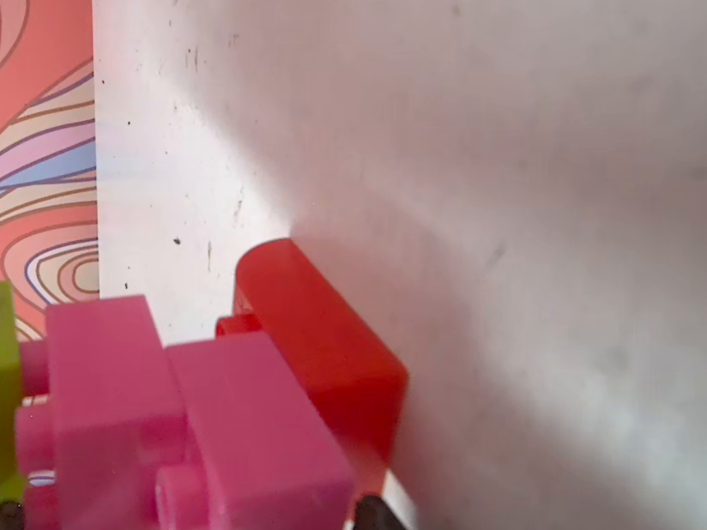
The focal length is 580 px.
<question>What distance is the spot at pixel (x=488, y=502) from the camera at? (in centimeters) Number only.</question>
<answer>9.3</answer>
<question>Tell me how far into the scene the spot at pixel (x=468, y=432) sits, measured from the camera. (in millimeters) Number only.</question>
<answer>95</answer>
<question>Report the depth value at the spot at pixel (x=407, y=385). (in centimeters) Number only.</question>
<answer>10.6</answer>
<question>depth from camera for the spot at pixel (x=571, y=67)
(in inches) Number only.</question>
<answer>2.7</answer>
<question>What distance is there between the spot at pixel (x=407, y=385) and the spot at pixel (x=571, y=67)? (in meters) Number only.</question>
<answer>0.056</answer>
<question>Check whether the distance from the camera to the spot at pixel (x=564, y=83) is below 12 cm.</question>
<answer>yes</answer>
